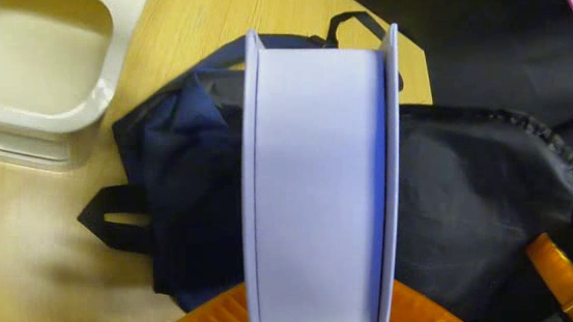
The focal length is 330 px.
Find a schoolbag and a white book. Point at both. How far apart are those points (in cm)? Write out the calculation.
Schoolbag: at (485, 209), depth ~ 25.7 cm
White book: at (319, 230), depth ~ 8.7 cm
Difference across the image ~ 15.2 cm
Depth difference = 25.7 - 8.7 = 17.0 cm
Total distance = sqrt(difference across the image**2 + depth difference**2) = sqrt(15.2**2 + 17.0**2) = 22.8 cm
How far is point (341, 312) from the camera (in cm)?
8.5
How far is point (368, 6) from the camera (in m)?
0.579
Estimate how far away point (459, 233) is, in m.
0.255
